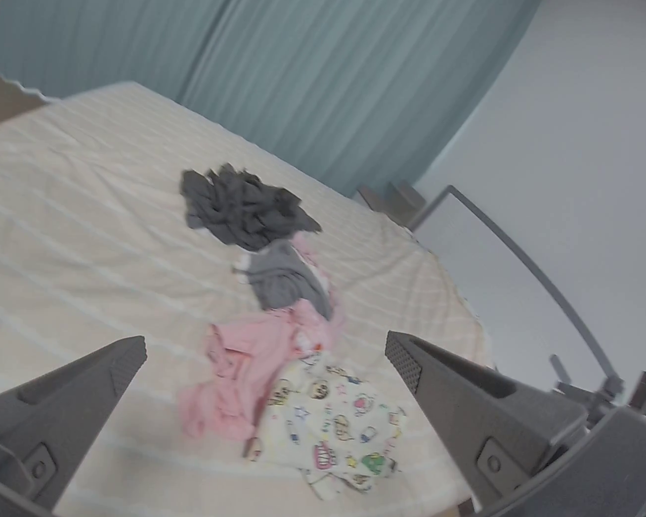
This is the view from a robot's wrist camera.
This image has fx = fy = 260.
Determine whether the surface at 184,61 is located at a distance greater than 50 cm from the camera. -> Yep.
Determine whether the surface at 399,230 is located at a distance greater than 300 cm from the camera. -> Nope.
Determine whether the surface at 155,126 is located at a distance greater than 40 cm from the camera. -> Yep.
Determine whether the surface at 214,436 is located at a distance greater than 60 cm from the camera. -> Nope.
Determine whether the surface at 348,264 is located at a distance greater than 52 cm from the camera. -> Yep.
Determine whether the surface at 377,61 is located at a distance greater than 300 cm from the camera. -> Nope.
